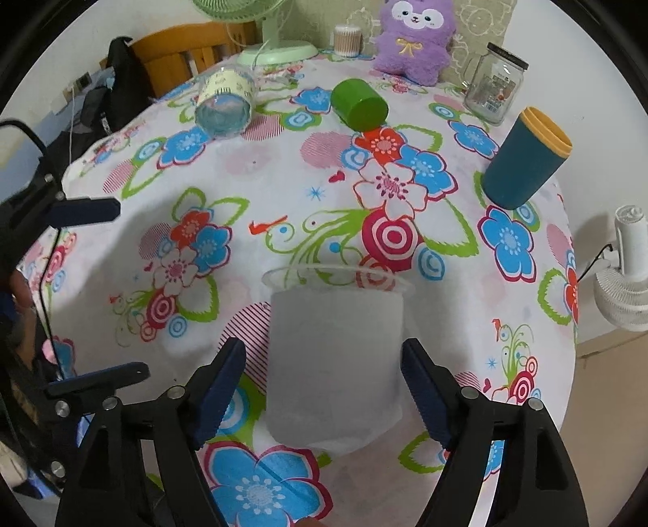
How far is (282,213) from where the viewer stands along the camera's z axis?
0.620 feet

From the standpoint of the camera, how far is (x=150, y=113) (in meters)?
0.282

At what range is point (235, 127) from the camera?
0.223 meters

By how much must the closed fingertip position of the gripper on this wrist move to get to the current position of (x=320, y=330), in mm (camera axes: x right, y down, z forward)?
(-2, -16, -38)

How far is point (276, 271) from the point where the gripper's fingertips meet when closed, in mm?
66

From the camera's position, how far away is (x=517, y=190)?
0.574ft

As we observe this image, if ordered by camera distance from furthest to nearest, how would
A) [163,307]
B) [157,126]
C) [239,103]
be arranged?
[157,126]
[239,103]
[163,307]

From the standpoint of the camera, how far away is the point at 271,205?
0.629ft

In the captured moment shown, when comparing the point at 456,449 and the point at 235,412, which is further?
the point at 235,412

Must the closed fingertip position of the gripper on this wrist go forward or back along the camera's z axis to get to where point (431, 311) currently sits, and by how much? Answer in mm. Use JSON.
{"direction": "forward", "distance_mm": 31}

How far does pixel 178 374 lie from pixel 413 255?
0.187 metres

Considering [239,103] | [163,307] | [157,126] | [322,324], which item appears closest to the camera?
[322,324]

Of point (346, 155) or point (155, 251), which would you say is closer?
point (155, 251)

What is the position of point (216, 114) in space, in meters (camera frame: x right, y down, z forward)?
(-0.109, -0.166, 0.198)

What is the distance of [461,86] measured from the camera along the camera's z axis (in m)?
0.337

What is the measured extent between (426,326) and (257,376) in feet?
0.375

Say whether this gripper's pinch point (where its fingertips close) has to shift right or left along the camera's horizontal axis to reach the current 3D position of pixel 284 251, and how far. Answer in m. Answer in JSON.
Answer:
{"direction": "left", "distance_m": 0.029}

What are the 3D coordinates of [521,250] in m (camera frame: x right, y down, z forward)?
(0.192, -0.026, 0.184)

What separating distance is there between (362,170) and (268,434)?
22.0cm

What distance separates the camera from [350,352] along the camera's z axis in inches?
3.46

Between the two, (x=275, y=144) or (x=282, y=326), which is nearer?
(x=282, y=326)

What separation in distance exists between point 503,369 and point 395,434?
96mm

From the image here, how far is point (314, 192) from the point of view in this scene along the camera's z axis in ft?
0.649

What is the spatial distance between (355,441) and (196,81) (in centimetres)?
56.8

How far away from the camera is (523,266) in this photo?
17.7 centimetres

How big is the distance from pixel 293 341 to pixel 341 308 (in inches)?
0.90

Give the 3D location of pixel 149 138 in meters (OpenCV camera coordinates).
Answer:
(-0.243, -0.195, 0.246)
